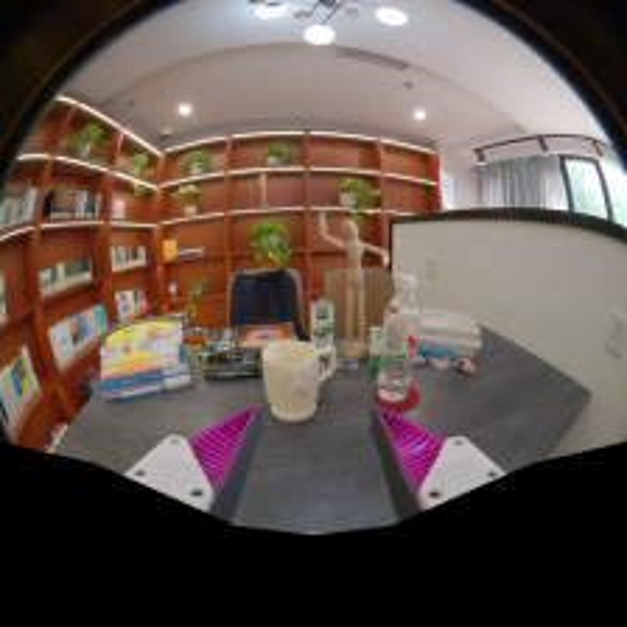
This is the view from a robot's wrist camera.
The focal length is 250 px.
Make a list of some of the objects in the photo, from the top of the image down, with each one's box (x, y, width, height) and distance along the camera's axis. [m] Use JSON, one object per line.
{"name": "wooden bookshelf", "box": [0, 95, 439, 353], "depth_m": 2.276}
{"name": "green potted plant", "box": [266, 143, 25, 25], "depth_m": 2.059}
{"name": "green potted plant", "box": [176, 148, 37, 26], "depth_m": 1.931}
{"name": "green potted plant", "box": [126, 154, 28, 42], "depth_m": 1.581}
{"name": "green potted plant", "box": [339, 176, 42, 48], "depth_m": 2.229}
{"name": "green potted plant", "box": [171, 185, 31, 31], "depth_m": 2.049}
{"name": "wooden mannequin figure", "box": [319, 207, 70, 151], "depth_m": 0.568}
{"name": "green potted plant", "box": [249, 218, 42, 51], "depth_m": 2.276}
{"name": "book", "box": [162, 238, 14, 22], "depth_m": 2.249}
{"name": "brown chair", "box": [322, 266, 73, 73], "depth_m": 1.226}
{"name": "clear plastic bottle", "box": [378, 274, 42, 129], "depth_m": 0.361}
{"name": "green potted plant", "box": [185, 277, 28, 42], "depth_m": 2.441}
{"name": "green and white box", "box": [311, 300, 22, 47], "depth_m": 0.564}
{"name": "green and white box", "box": [369, 327, 14, 42], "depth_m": 0.532}
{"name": "white ceramic mug", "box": [260, 339, 76, 84], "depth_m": 0.345}
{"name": "red round coaster", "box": [375, 389, 45, 22], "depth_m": 0.413}

